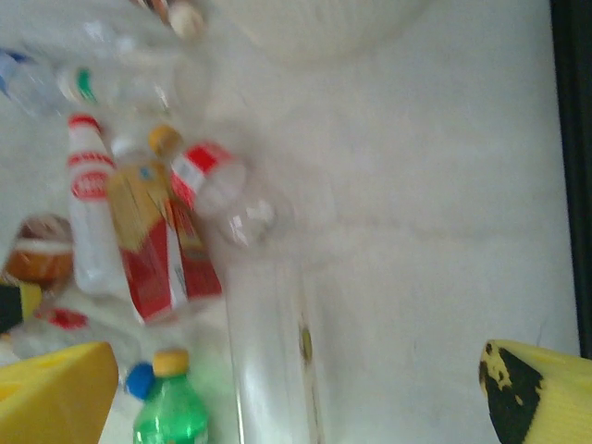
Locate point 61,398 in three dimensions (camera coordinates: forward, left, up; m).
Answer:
(0.073, 0.047, -0.036)

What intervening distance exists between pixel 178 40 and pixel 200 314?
0.30 m

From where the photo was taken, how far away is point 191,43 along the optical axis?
1.300 ft

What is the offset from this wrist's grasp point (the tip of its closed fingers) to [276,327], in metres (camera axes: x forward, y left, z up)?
(0.232, 0.015, -0.058)

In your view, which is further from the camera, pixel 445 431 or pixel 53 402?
pixel 445 431

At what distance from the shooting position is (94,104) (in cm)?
43.5

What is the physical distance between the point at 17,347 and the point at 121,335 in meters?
0.10

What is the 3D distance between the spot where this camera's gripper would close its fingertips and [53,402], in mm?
53

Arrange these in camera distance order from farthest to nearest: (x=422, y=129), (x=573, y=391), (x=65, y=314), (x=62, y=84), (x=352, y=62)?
1. (x=62, y=84)
2. (x=65, y=314)
3. (x=352, y=62)
4. (x=422, y=129)
5. (x=573, y=391)

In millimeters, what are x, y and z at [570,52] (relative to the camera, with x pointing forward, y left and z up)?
(255, -197, 121)

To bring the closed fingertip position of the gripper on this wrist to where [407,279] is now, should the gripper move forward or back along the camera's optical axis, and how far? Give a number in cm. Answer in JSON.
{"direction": "forward", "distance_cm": 20.0}

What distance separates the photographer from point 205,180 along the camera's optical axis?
0.972 ft

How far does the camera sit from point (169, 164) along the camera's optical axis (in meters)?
0.35

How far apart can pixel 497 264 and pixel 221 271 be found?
0.24m

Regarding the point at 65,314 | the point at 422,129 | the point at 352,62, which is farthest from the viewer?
the point at 65,314

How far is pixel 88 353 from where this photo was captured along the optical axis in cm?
8.3

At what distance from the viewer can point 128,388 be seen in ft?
1.05

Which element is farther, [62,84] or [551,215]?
[62,84]

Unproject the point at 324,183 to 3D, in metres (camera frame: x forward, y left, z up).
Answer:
(0.326, -0.029, 0.036)

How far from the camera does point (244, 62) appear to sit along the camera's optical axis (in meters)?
0.37

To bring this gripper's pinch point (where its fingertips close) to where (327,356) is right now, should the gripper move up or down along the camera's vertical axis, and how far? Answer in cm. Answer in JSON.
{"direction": "down", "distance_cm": 7.7}

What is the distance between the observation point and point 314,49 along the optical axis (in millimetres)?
314

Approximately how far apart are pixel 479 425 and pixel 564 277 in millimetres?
123

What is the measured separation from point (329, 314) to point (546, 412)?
0.800ft

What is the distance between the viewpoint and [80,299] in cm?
40.4

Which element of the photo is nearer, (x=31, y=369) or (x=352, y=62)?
(x=31, y=369)

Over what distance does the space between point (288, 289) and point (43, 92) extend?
36.1 centimetres
